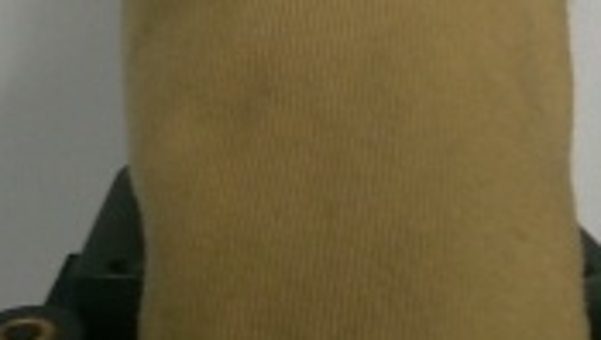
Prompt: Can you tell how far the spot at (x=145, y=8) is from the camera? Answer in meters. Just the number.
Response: 0.070

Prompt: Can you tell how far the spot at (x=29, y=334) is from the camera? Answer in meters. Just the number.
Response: 0.074

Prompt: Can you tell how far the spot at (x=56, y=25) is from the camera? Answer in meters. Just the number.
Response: 0.135

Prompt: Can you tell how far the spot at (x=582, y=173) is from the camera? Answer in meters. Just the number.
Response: 0.142

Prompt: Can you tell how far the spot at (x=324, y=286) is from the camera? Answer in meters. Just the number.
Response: 0.061

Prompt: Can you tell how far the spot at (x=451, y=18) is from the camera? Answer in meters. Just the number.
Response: 0.066

